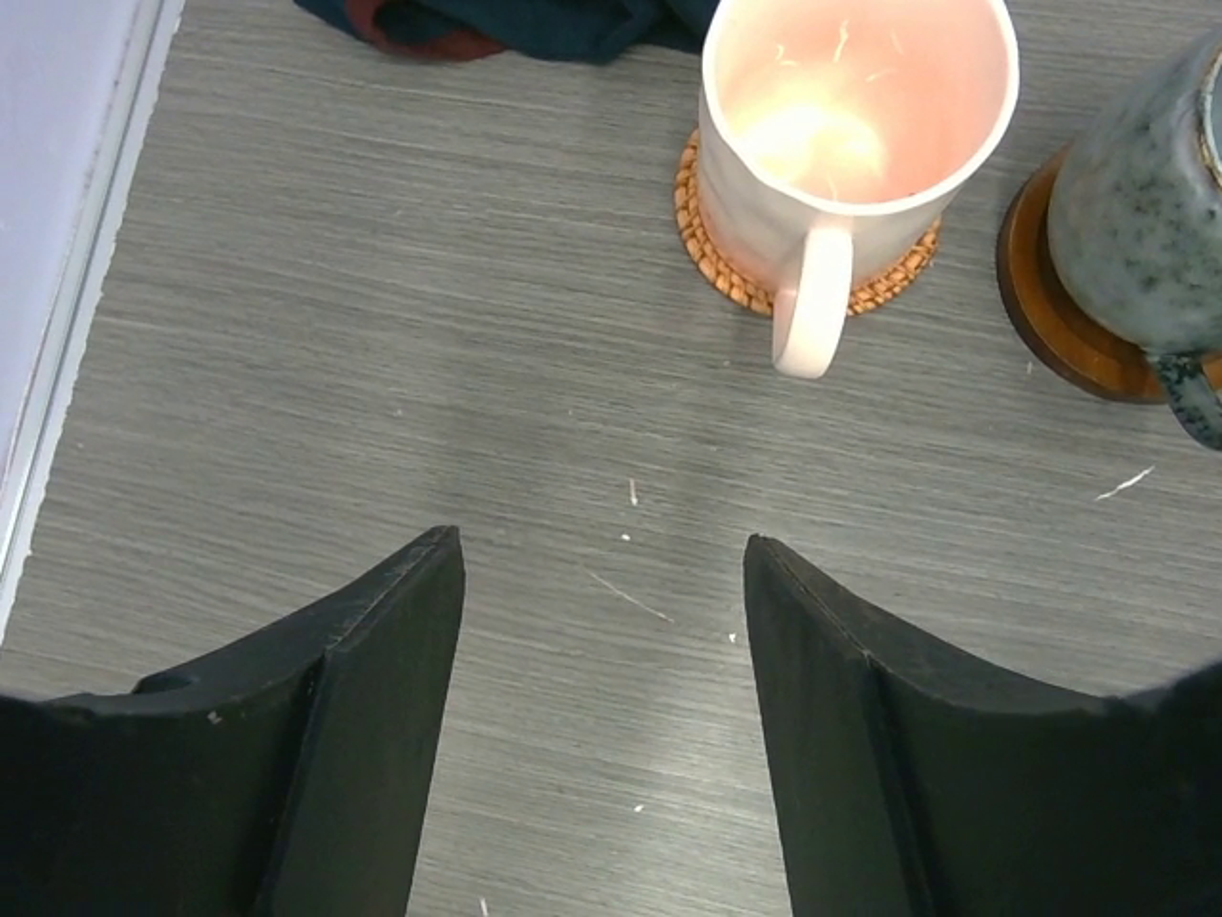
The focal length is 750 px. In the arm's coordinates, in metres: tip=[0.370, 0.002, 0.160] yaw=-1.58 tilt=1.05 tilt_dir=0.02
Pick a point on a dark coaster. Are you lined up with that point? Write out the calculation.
Dark coaster: pixel (1041, 306)
Spot straight below the gripper: (624, 565)
Error right in the image: about 0.157 m
Error up in the image: about 0.096 m
Image right, in the arm's axes = (cos(yaw), sin(yaw)) = (cos(-1.58), sin(-1.58)) = (-0.009, -1.000)
Image up, in the arm's axes = (-sin(yaw), cos(yaw)) = (1.000, -0.009)
Move = error right * image right + error up * image up = 0.157 * (-0.009, -1.000) + 0.096 * (1.000, -0.009) = (0.095, -0.158) m
New position = tip + move = (0.370, 0.002) + (0.095, -0.158) = (0.465, -0.156) m
Length of the move = sqrt(0.095^2 + (-0.158)^2) = 0.184 m
Lined up (within 0.02 m)? 0.184 >= 0.02, so no
